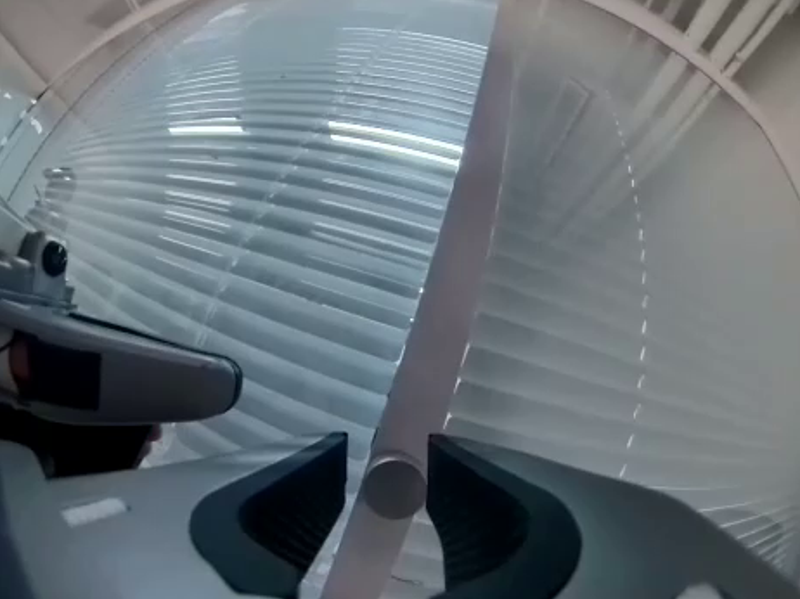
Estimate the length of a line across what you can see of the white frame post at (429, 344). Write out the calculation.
Actual size ≈ 3.5 cm
Edge pixels: (407, 338), (463, 355)
Size in the image = √((463 − 407)² + (355 − 338)²) = 59 px
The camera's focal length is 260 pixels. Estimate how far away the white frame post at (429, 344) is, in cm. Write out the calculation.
Depth = focal length × actual size / size in the image = 260 × 3.5 / 59 = 15.4 cm
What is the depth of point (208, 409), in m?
0.09
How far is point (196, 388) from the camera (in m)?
0.08
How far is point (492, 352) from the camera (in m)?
0.17
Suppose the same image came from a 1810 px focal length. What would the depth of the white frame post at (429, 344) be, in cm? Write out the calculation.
Depth = focal length × actual size / size in the image = 1810 × 3.5 / 59 = 107.4 cm
